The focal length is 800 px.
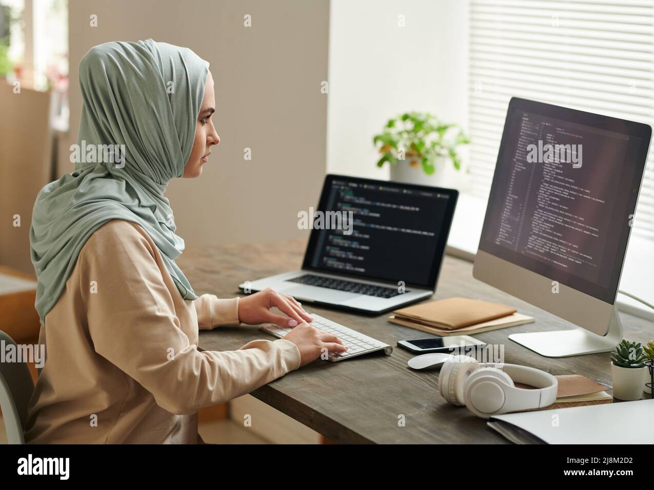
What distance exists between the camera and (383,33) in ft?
8.65

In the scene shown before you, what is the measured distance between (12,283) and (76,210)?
1.80m

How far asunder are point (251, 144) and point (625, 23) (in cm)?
127

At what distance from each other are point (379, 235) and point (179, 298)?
2.39ft

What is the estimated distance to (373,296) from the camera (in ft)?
6.07

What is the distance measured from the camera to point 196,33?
9.39 ft

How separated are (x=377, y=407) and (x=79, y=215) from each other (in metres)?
0.56

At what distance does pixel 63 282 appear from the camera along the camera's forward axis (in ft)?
4.09

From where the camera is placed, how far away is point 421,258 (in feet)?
6.27

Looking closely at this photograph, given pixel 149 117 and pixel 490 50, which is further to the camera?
pixel 490 50

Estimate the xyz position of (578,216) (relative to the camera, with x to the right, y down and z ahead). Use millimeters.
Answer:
(484, -56, 1532)

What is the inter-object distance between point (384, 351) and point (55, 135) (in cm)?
257

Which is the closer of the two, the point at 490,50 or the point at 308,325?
the point at 308,325

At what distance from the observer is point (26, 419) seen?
138 centimetres

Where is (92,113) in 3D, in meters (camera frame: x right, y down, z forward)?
(-0.39, -0.22, 1.34)

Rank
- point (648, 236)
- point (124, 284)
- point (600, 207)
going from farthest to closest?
point (648, 236) > point (600, 207) > point (124, 284)

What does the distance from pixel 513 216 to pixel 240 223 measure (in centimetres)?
143

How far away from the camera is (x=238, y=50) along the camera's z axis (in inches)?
109

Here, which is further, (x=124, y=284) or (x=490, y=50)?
(x=490, y=50)

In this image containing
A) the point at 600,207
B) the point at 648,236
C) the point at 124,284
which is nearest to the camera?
the point at 124,284

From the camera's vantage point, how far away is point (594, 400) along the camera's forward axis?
1.32 meters

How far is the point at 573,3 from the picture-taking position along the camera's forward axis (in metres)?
2.48

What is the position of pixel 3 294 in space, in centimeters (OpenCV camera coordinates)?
(-112, 17, 276)
